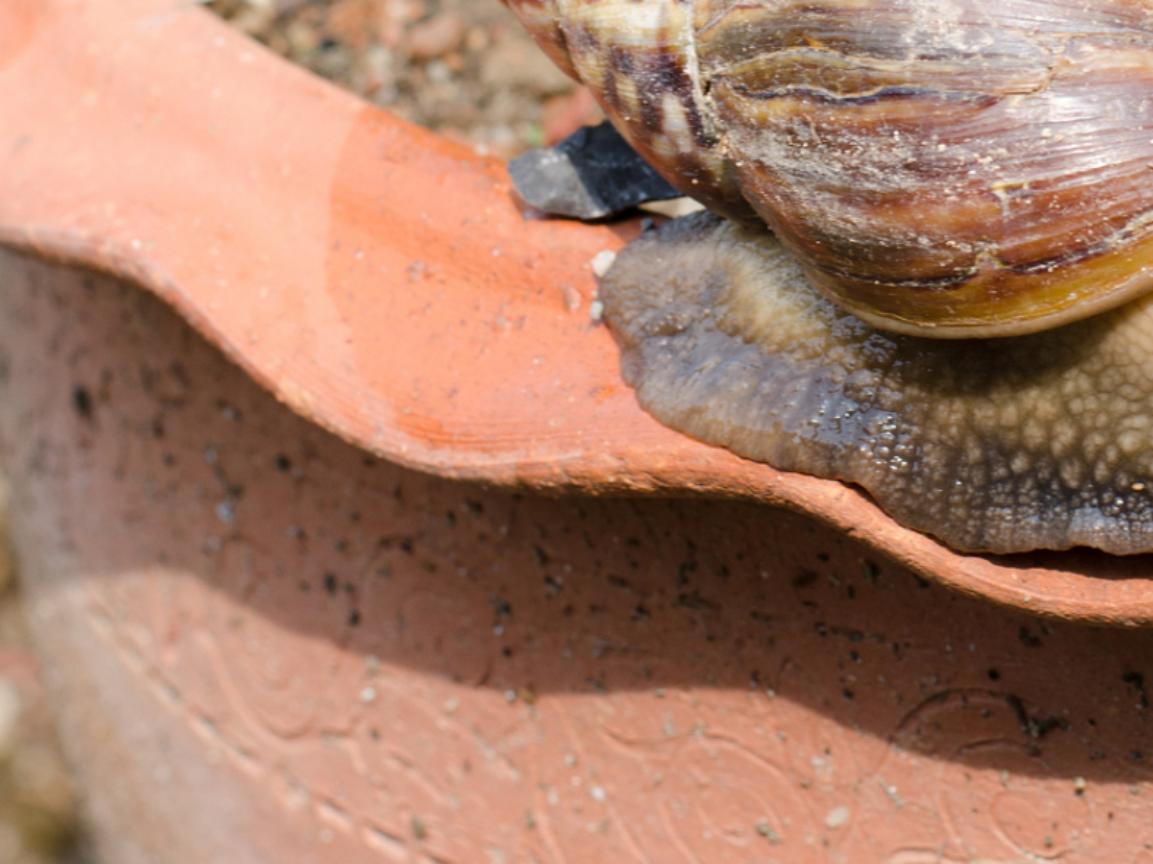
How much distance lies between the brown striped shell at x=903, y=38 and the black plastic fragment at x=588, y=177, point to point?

around 4.2 centimetres

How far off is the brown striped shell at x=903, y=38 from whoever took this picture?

around 20.9 centimetres

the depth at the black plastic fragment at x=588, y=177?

around 23.9 centimetres

